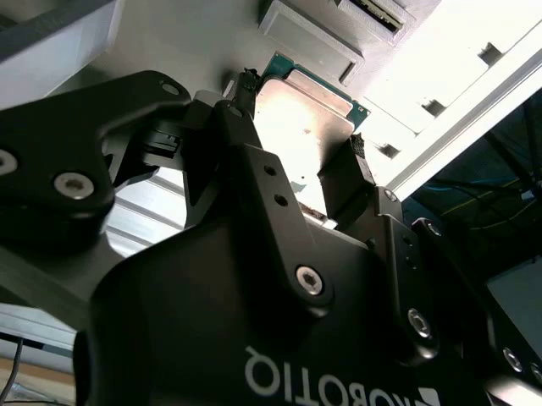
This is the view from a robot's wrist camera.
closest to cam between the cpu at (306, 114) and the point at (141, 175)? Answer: point at (141, 175)
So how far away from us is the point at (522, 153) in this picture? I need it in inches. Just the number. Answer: 45.8
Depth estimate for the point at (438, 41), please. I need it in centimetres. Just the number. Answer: 19.1
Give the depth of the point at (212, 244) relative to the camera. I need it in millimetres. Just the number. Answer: 76
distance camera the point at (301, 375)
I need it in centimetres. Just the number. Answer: 6.3
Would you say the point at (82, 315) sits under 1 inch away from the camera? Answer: no
